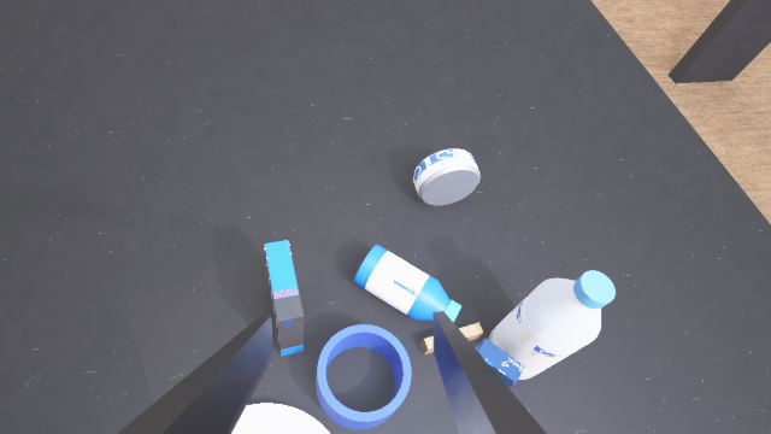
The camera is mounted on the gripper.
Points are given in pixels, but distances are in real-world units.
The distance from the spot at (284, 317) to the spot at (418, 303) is 15.5 centimeters.
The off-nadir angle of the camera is 35°.
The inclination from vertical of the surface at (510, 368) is 89°.
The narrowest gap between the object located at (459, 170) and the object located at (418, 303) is 9.7 centimeters.
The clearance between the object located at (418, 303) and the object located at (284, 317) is 6.9 centimeters.
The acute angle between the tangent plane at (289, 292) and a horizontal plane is 0°.
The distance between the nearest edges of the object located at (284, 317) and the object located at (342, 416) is 2.3 centimeters.
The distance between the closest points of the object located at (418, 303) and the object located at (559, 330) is 4.7 centimeters.
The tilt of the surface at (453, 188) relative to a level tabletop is 90°.
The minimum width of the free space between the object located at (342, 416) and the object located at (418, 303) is 3.9 centimeters.
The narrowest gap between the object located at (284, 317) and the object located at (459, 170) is 19.5 centimeters.
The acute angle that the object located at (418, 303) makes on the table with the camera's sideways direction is 30°.
